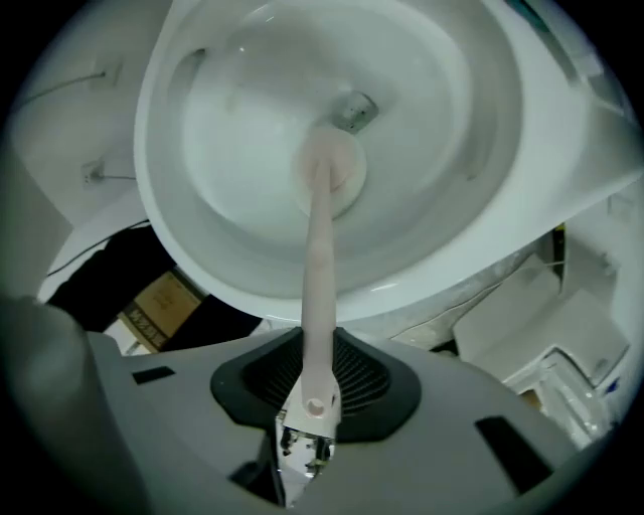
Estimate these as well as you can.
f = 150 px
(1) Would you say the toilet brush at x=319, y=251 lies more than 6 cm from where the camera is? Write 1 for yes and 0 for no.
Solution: 1
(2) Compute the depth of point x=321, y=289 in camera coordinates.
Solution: 11.2 cm
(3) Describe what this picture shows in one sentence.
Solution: A gripper holds a long pale pink handle with a round head inside a large white basin, with a cardboard box and other items on the floor around it.
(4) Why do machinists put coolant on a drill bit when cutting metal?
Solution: Coolant carries away heat and reduces friction, so the bit stays sharp longer.
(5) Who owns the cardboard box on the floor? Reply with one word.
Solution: Unknown
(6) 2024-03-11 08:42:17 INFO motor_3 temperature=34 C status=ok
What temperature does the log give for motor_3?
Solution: 34 C
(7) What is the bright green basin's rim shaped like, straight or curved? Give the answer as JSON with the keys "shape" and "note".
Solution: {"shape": "curved", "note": "The basin is white, not bright green."}
